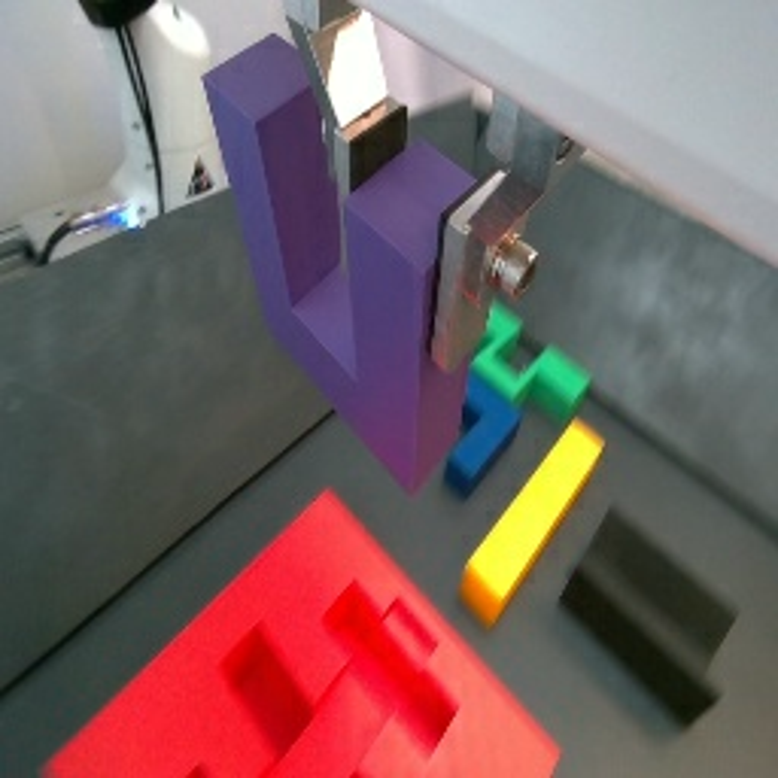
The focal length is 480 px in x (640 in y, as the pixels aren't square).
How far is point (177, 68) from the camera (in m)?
0.522
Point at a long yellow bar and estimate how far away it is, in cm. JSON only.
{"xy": [509, 551], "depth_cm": 42.1}
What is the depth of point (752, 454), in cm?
52.3
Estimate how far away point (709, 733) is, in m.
0.386
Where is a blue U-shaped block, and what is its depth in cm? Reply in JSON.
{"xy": [490, 423], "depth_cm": 51.7}
